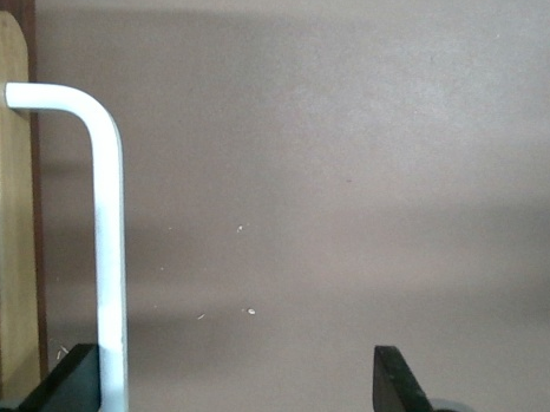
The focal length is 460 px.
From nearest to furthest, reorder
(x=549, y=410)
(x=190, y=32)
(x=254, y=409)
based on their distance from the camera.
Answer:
(x=190, y=32)
(x=254, y=409)
(x=549, y=410)

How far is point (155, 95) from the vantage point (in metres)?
0.280

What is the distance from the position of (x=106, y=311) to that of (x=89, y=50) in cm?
19.6

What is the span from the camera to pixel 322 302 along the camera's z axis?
0.997ft

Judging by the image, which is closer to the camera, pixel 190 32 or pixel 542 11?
pixel 190 32

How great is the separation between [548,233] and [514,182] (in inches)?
1.76

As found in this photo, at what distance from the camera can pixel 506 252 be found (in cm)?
31.7

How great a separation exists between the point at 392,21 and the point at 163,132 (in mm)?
163

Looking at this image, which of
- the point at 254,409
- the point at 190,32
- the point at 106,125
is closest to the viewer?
the point at 106,125

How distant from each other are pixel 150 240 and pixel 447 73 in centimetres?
22.2

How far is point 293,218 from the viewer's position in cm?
29.7

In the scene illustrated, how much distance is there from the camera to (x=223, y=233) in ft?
0.959

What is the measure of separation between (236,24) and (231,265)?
5.97 inches

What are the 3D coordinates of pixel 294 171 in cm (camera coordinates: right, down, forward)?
(1.2, -2.2, 29.5)

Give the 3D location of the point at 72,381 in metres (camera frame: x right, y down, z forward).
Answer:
(-0.057, 0.050, 0.128)

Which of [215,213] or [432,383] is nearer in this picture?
[215,213]

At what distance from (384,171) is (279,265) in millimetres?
92

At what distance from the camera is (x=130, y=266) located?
287mm

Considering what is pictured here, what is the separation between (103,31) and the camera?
27.4cm

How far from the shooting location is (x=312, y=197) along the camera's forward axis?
0.297 metres

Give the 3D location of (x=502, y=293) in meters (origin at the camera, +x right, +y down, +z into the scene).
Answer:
(0.158, 0.061, 0.319)

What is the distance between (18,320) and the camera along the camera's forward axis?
0.138 m

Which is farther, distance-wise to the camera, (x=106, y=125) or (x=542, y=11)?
(x=542, y=11)
